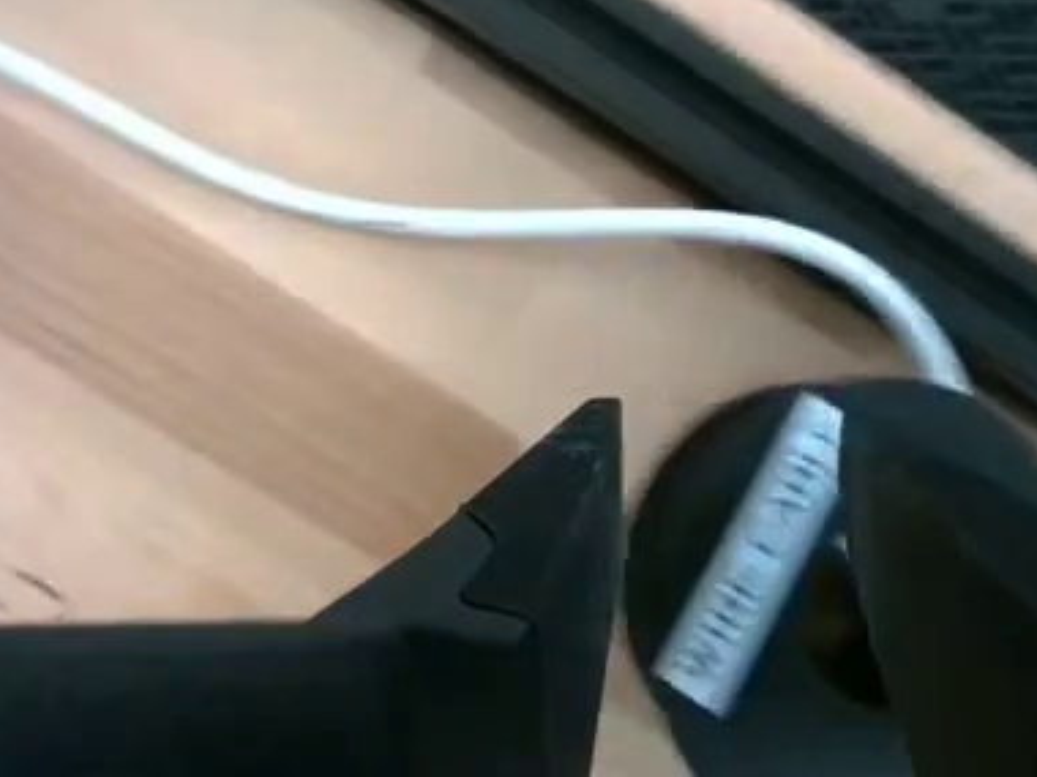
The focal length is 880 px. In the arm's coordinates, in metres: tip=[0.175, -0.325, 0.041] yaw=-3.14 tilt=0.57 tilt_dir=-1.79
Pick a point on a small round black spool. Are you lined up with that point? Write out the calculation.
Small round black spool: pixel (809, 721)
Spot straight below the gripper: (680, 446)
Error right in the image ~ 0.021 m
Error up in the image ~ -0.044 m
Image right, in the arm's axes = (cos(yaw), sin(yaw)) = (cos(-3.14), sin(-3.14)) = (-1.000, -0.002)
Image up, in the arm's axes = (-sin(yaw), cos(yaw)) = (0.002, -1.000)
Move = error right * image right + error up * image up = 0.021 * (-1.000, -0.002) + (-0.044) * (0.002, -1.000) = (-0.021, 0.044) m
Target = tip + move = (0.175, -0.325) + (-0.021, 0.044) = (0.154, -0.281) m
Length of the move = sqrt((-0.021)**2 + 0.044**2) = 0.049 m
Lined up (within 0.02 m)? 0.049 >= 0.02, so no
